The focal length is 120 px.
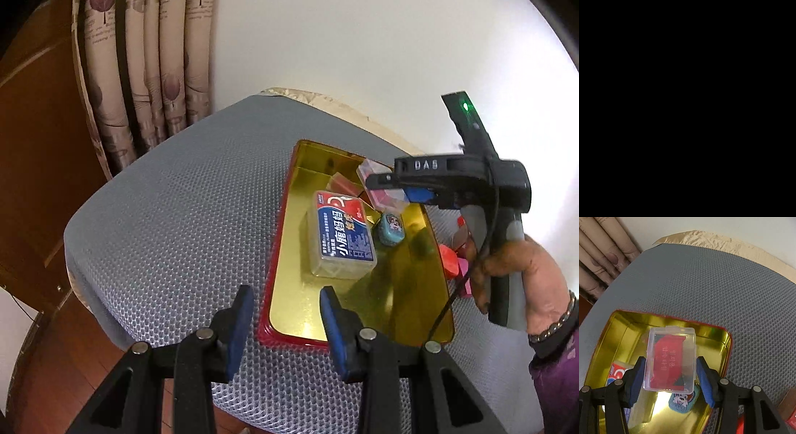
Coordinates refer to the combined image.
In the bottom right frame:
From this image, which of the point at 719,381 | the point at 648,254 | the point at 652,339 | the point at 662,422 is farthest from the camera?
the point at 648,254

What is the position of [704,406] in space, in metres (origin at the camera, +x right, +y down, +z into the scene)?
(0.028, 0.110, 0.133)

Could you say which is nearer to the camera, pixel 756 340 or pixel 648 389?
pixel 648 389

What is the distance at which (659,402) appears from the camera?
146 millimetres

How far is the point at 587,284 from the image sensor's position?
0.399 metres

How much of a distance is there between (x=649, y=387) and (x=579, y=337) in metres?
0.359

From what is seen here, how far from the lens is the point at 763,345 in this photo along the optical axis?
0.154 metres

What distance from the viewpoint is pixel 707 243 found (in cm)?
30.0

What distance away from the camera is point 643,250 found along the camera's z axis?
54.8cm

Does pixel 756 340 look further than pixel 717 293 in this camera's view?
No

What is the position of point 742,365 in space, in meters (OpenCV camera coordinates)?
(0.081, 0.056, 0.150)

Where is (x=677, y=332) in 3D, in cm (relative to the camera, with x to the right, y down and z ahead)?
(-1.0, 0.7, 11.2)

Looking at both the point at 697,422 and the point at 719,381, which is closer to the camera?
the point at 719,381

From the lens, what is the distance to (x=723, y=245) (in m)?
0.279

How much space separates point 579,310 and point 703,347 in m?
0.668

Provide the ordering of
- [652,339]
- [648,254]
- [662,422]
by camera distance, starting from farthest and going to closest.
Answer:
[648,254] > [662,422] > [652,339]

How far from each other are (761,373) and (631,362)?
20.8 centimetres

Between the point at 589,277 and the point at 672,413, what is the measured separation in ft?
2.079

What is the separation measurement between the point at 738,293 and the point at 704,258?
0.479 feet

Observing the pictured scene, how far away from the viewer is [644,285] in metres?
0.277

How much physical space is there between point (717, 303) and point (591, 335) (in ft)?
1.056

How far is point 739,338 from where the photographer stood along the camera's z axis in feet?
0.555

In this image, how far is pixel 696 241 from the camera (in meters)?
0.316
